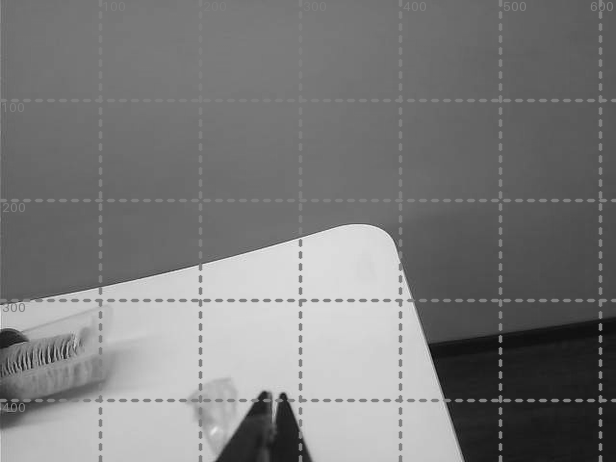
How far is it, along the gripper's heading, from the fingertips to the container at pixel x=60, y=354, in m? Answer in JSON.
{"value_m": 0.196}
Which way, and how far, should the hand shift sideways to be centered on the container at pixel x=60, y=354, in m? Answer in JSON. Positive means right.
{"right_m": -0.210}
